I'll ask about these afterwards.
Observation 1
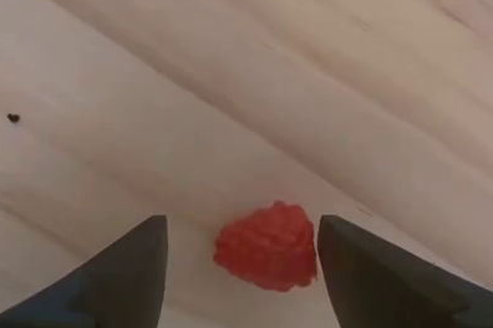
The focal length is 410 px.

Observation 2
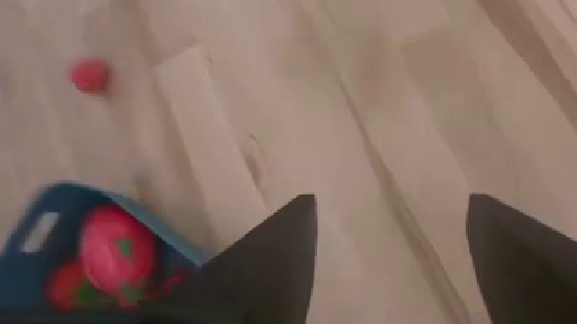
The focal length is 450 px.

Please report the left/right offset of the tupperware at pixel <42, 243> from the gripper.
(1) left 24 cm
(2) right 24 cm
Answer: (1) left 24 cm
